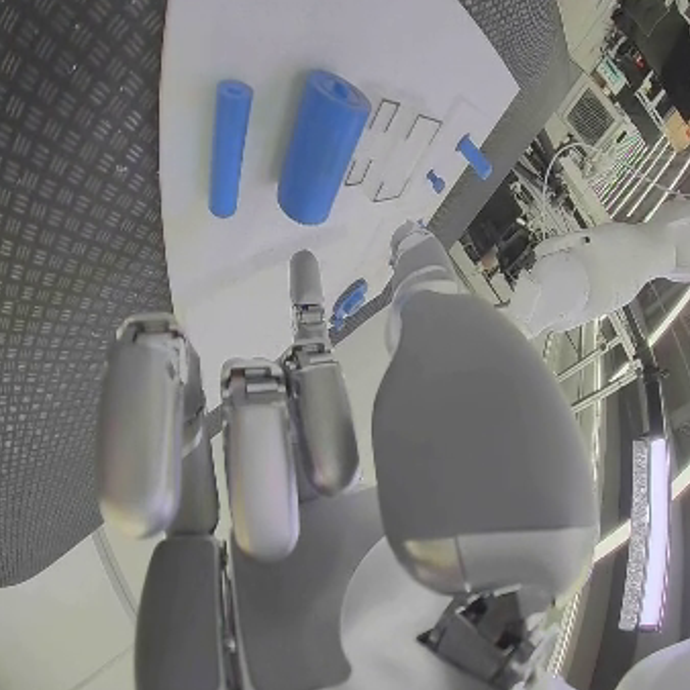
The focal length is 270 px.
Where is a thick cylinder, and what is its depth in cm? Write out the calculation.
Pixel: (321, 143)
Edge pixels: (290, 214), (344, 80)
Size in the image = √((344 − 290)² + (214 − 80)²) = 144 px
Real size ≈ 6.0 cm
Depth = focal length × real size ÷ size in the image = 270 × 6.0 ÷ 144 = 11.2 cm
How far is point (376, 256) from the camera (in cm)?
36.4
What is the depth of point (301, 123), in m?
0.109
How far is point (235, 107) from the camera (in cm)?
8.2
